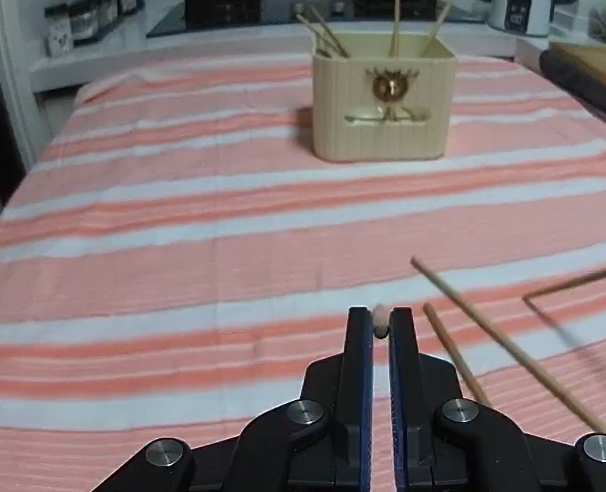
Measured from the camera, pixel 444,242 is 40.0 centimetres away.
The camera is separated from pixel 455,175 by 49.0 centimetres.
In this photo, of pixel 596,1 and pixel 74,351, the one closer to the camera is pixel 74,351.
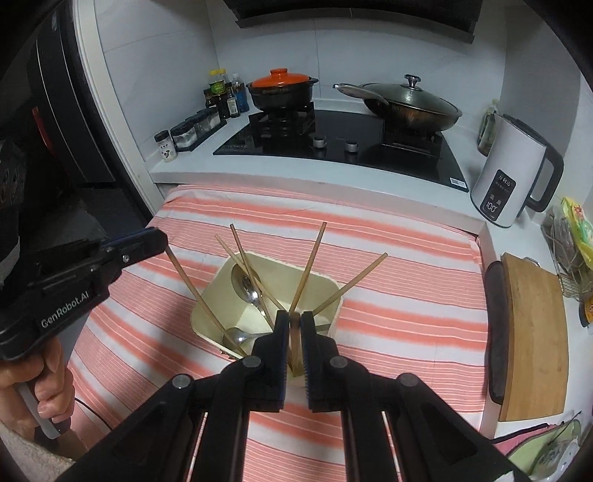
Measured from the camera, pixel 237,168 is 57.1 centimetres away.
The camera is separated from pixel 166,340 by 35.9 centimetres.
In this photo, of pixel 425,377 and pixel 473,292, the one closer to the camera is pixel 425,377.
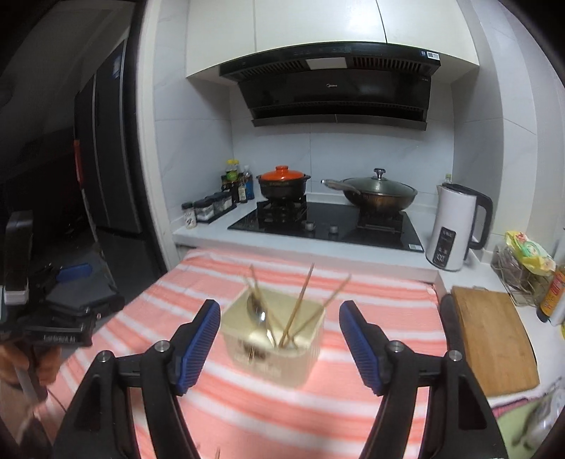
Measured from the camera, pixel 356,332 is 9.3 centimetres away.
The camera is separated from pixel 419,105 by 64.5 centimetres.
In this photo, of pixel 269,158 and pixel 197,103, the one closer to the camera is pixel 197,103.
